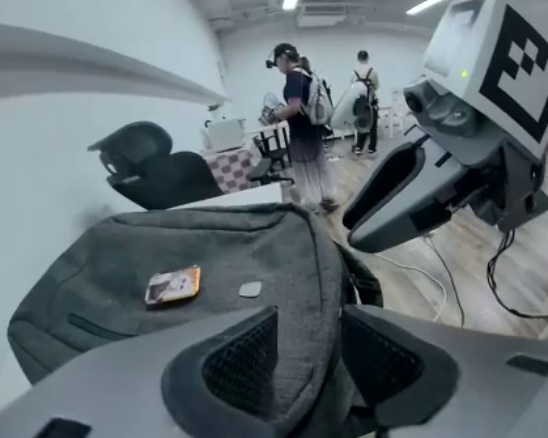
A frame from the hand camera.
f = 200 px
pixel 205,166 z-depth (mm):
660
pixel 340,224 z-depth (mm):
1613
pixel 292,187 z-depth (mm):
2538
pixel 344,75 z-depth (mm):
3656
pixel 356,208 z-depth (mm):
162
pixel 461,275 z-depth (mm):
822
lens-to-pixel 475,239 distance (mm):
961
